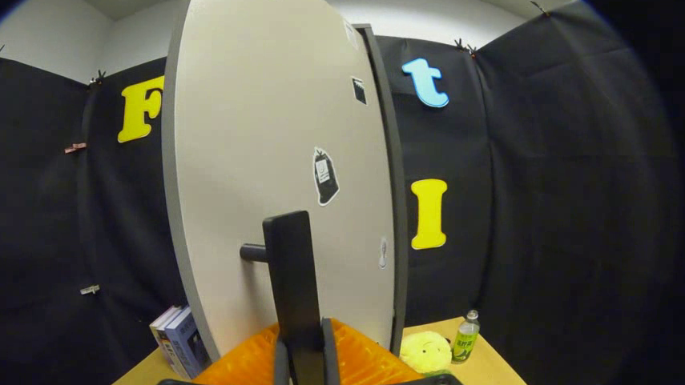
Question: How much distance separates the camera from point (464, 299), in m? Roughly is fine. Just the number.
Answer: 0.41

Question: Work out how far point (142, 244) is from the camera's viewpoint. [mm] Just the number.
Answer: 286

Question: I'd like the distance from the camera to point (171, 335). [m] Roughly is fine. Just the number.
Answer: 0.17

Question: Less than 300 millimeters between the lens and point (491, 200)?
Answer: no

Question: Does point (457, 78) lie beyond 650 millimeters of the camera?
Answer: no

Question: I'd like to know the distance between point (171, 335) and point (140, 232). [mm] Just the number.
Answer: 198

